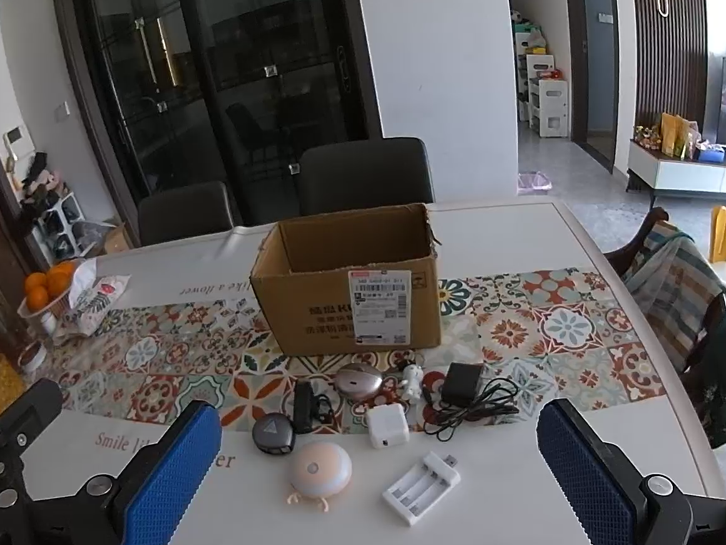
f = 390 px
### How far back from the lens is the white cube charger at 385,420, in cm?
42.6 cm

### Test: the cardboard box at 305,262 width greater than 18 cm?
yes

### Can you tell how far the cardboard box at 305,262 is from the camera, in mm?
615 mm

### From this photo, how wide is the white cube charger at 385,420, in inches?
1.7 in

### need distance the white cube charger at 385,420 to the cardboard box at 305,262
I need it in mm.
300 mm

